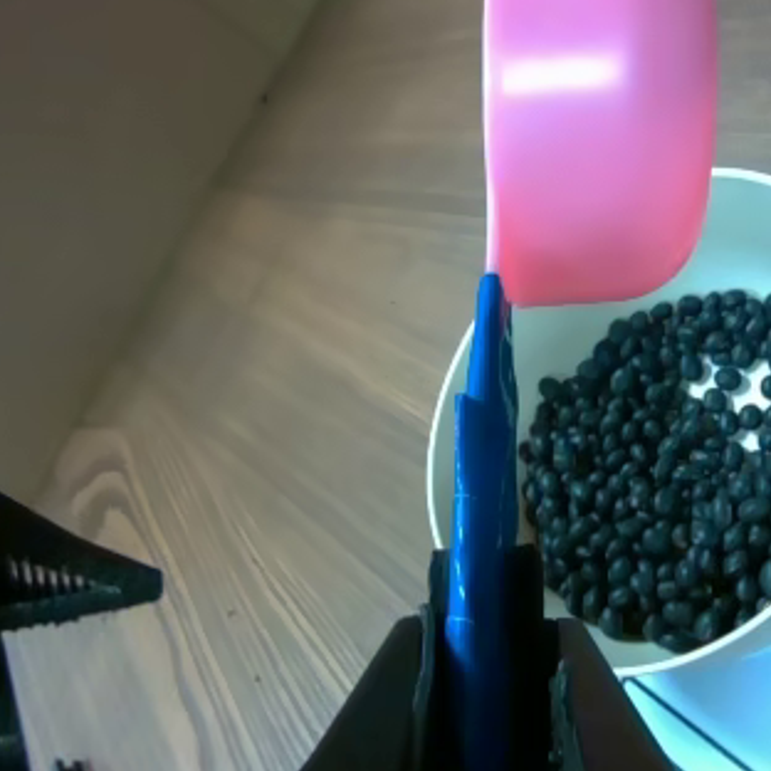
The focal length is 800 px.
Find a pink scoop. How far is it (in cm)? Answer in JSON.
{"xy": [599, 18], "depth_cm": 11.6}
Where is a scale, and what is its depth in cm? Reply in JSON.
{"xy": [754, 757], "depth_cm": 25.8}
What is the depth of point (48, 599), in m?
0.307
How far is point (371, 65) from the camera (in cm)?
74.0
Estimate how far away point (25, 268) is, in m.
0.825
